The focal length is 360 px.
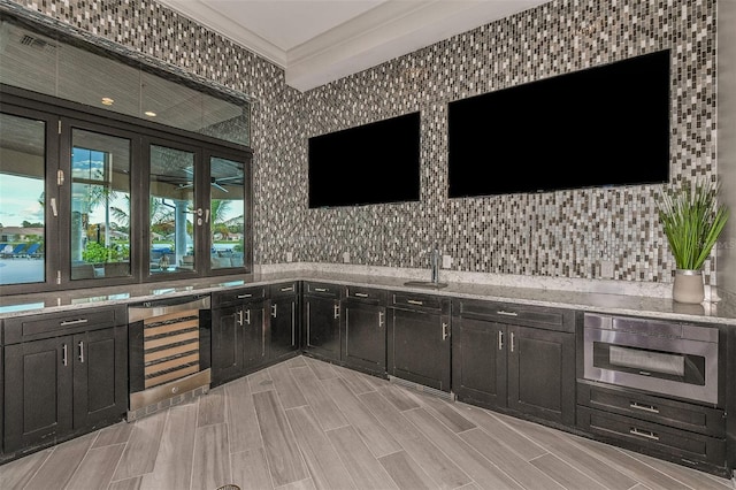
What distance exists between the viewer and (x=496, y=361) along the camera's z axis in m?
2.72

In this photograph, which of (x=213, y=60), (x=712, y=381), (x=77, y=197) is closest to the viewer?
(x=712, y=381)

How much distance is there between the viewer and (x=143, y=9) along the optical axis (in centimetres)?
315

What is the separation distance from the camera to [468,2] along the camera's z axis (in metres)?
3.03

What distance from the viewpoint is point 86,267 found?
299cm

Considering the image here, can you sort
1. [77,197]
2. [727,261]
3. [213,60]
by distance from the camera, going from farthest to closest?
[213,60], [77,197], [727,261]

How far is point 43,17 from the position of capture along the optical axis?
106 inches

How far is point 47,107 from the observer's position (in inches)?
108

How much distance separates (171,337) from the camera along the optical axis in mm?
2863

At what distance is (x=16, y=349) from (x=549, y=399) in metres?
3.37

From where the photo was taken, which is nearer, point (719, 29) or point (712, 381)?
point (712, 381)

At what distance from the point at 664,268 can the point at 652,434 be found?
3.71 feet

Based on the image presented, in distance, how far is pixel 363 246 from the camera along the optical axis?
4.23 meters

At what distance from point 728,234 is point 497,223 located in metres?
1.50

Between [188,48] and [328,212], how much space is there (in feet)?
7.25

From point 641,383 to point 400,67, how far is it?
137 inches

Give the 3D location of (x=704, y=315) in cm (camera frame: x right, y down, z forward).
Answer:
(188, 39, 201)

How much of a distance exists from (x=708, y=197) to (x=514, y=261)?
4.36 ft

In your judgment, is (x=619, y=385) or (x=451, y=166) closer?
(x=619, y=385)

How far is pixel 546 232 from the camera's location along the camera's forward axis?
9.96 ft

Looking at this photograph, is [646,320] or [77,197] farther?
[77,197]

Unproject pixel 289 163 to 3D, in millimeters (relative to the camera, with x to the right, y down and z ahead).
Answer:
(-1024, -1054, 4695)

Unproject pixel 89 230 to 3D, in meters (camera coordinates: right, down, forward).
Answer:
(-2.33, -0.12, 3.02)
